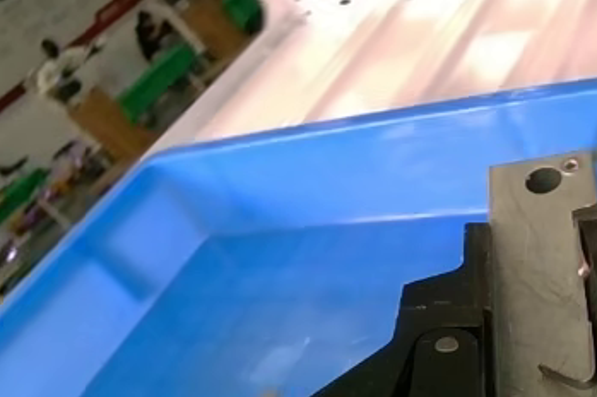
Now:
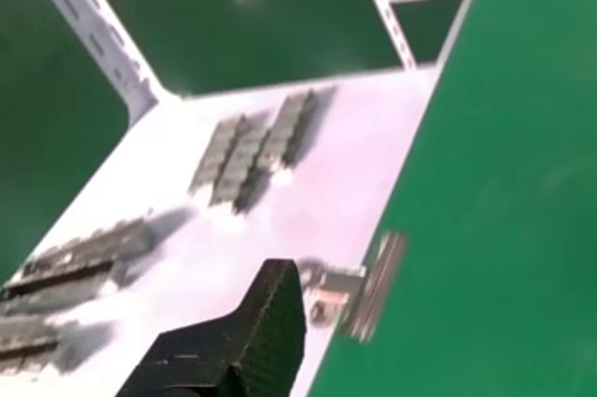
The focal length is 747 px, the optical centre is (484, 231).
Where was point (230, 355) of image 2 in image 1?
on the gripper
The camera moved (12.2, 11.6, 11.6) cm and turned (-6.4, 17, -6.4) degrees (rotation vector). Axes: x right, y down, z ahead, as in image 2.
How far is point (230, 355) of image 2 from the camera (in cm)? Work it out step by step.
Match in image 1: it moves with the camera, so can't triangulate
Estimated depth ≈ 12.1 cm
